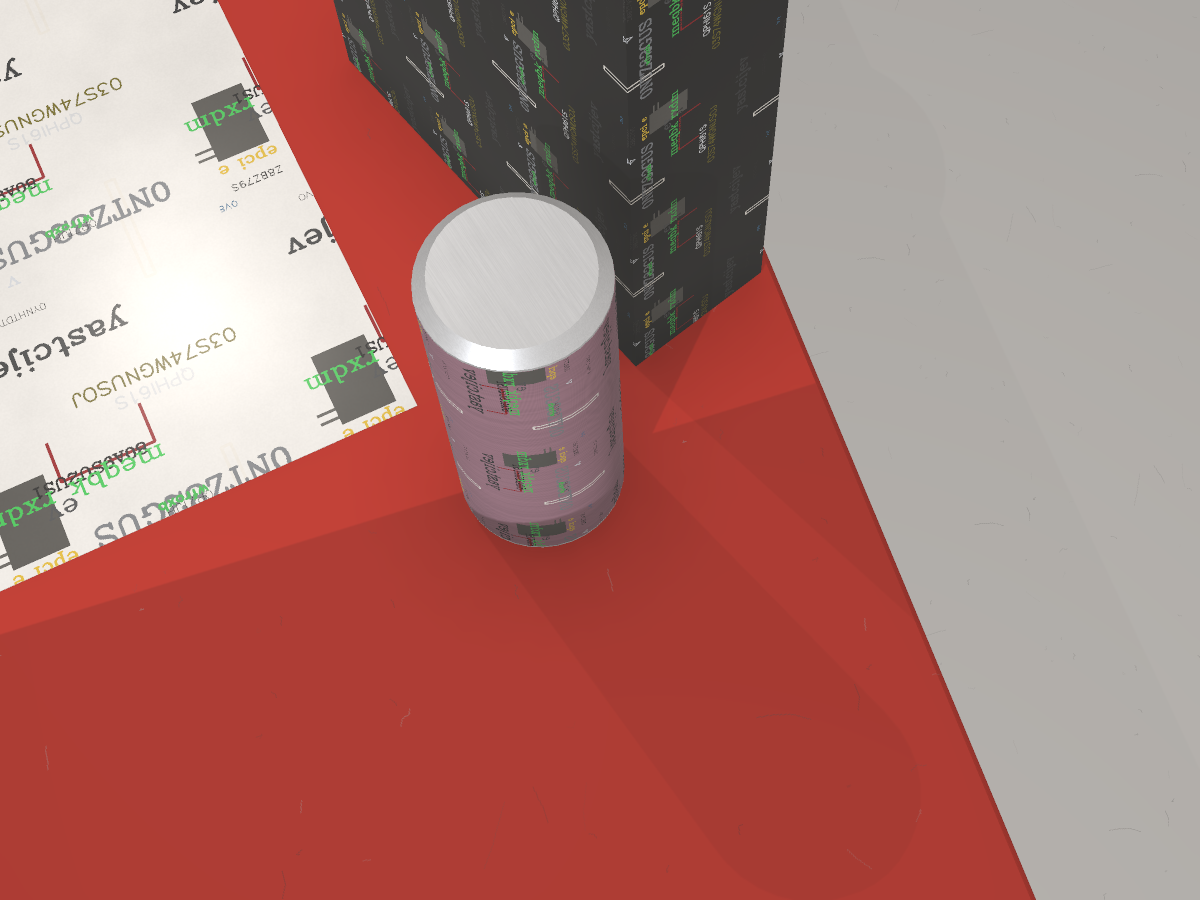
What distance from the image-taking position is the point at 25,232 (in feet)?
2.070

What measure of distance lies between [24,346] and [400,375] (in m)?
0.129

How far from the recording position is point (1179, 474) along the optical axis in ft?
4.948

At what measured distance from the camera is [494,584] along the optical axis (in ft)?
1.879

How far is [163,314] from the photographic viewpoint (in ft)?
2.021

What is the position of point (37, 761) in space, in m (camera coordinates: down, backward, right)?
(0.096, -0.554, -0.173)

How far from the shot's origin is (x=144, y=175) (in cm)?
63.9

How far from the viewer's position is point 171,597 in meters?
0.574

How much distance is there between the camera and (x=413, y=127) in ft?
2.104

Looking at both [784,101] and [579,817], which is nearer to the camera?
[579,817]

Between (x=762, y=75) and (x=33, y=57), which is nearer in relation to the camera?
(x=762, y=75)

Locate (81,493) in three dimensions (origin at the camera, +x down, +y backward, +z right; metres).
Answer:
(0.014, -0.590, -0.170)

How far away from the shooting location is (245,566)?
57.8 cm

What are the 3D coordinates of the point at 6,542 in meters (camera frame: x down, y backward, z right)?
(0.030, -0.584, -0.192)

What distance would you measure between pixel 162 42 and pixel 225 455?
17.0 cm

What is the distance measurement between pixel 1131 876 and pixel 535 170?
1009 mm

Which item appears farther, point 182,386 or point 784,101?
point 784,101

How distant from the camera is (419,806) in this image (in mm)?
545

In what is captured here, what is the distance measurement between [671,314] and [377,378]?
3.97 inches

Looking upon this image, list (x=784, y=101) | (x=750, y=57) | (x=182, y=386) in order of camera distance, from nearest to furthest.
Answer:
1. (x=750, y=57)
2. (x=182, y=386)
3. (x=784, y=101)

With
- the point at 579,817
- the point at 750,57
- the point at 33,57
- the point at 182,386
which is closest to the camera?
the point at 750,57

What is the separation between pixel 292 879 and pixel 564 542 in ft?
0.433

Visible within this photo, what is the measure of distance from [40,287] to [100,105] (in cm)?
7.6
